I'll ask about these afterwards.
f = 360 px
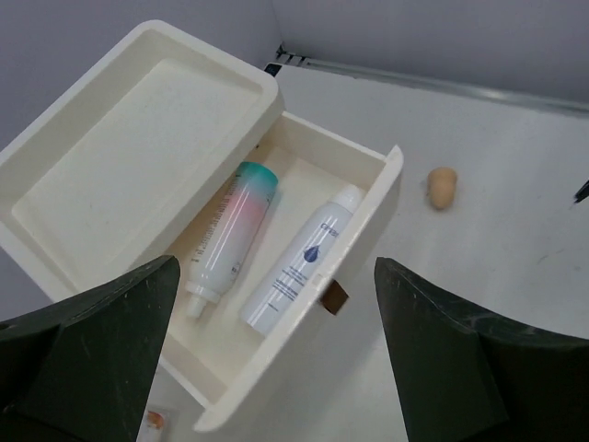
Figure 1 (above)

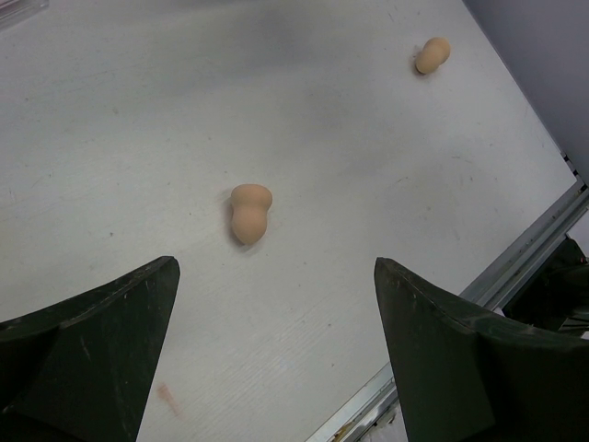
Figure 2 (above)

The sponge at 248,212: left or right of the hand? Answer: left
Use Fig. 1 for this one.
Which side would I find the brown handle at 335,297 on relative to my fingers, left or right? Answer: right
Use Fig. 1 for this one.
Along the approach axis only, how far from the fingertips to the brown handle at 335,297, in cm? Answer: 6.5
